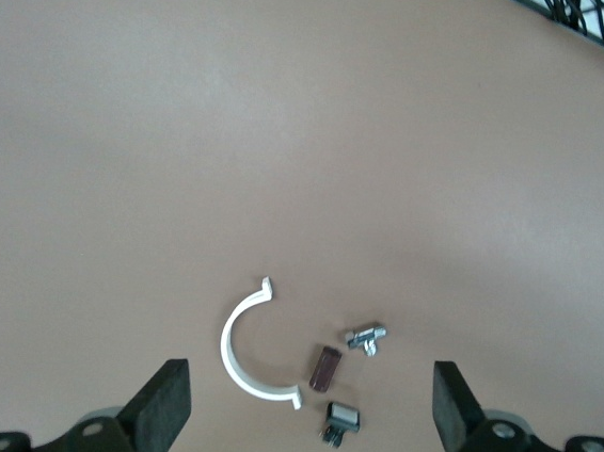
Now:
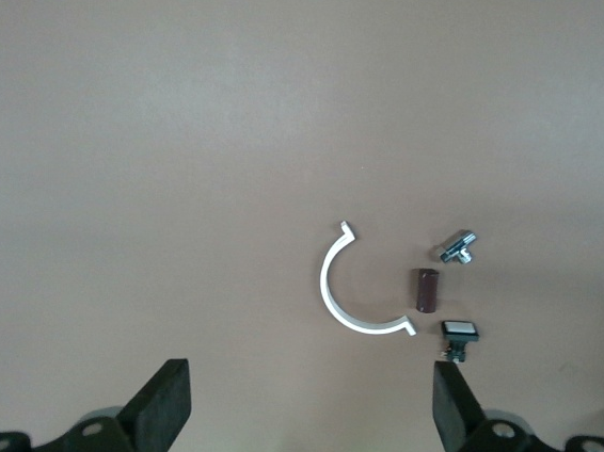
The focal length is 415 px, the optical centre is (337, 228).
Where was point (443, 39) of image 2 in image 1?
[414, 143]
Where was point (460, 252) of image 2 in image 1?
[367, 342]
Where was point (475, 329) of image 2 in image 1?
[358, 419]
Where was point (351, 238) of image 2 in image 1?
[268, 296]
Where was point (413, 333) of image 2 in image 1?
[298, 406]
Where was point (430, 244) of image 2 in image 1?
[342, 326]
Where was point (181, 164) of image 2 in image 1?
[121, 167]
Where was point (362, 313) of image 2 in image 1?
[255, 372]
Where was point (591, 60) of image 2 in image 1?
[534, 208]
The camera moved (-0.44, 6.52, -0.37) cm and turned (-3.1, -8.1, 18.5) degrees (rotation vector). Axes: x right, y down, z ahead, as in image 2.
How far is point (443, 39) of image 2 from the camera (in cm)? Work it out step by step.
Same point in image 1: (414, 143)
Lens distortion: small
Without the rotation = (414, 143) rotated by (3.1, 8.1, -18.5) degrees = (441, 86)
Disparity in y = 86 − 39 = 47 px
Pixels from centre = 86 − 228 = -142 px
Depth = (focal length × move down − pixels from centre × move ahead) / disparity = (415 × 6.52 − (-142) × (-0.37)) / 47 = (2705.8 − 52.54) / 47 = 2653.26 / 47 = 56.5 cm
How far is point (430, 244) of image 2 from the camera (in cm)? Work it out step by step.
Same point in image 1: (342, 326)
Lens distortion: small
Without the rotation = (342, 326) rotated by (3.1, 8.1, -18.5) degrees = (427, 288)
Disparity in y = 288 − 244 = 44 px
Pixels from centre = 288 − 228 = 60 px
Depth = (focal length × move down − pixels from centre × move ahead) / disparity = (415 × 6.52 − 60 × (-0.37)) / 44 = (2705.8 − (-22.2)) / 44 = 2728 / 44 = 62.0 cm
